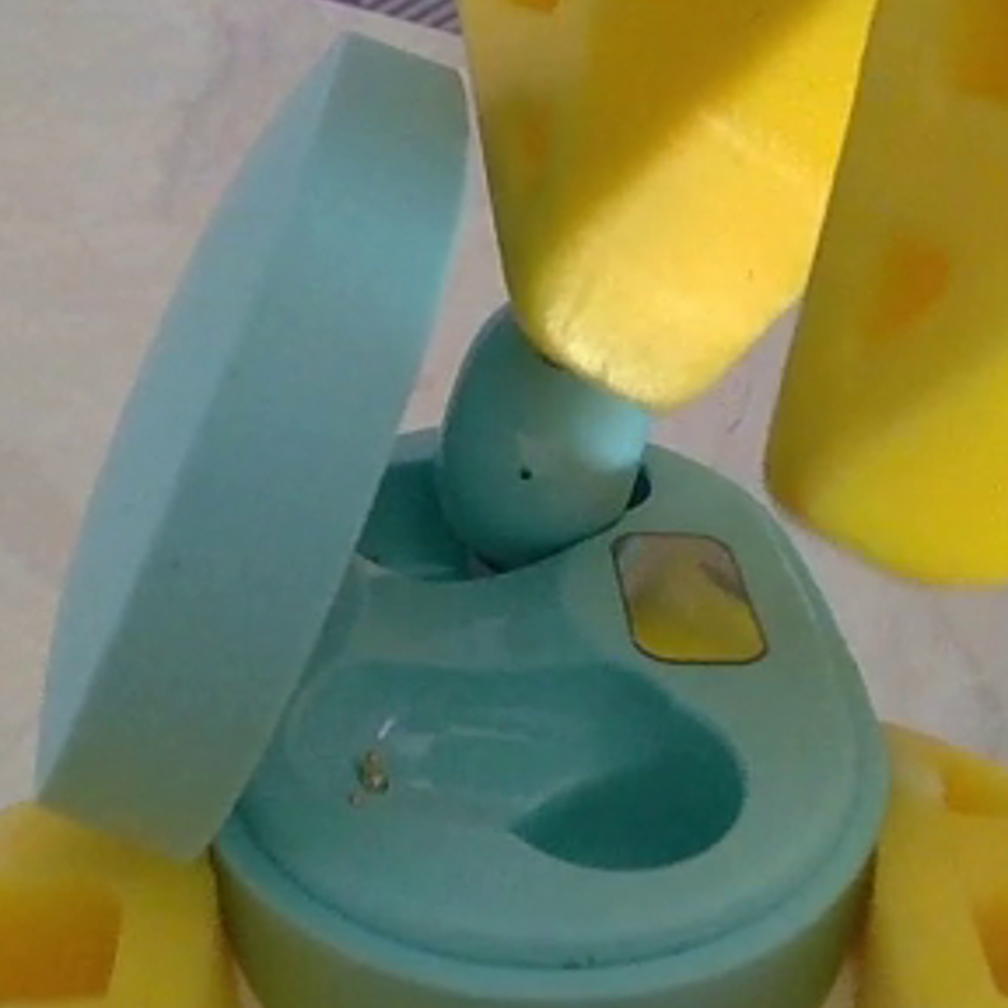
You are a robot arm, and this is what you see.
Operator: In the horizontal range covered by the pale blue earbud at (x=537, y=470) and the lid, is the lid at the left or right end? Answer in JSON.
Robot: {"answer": "left"}
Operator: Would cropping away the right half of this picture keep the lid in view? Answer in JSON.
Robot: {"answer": "yes"}
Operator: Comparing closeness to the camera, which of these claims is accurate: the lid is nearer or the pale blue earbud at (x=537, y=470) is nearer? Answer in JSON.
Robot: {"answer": "the lid is nearer"}
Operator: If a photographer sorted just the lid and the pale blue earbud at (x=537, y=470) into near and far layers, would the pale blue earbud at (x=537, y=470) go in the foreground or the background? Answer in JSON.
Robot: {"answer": "the background"}
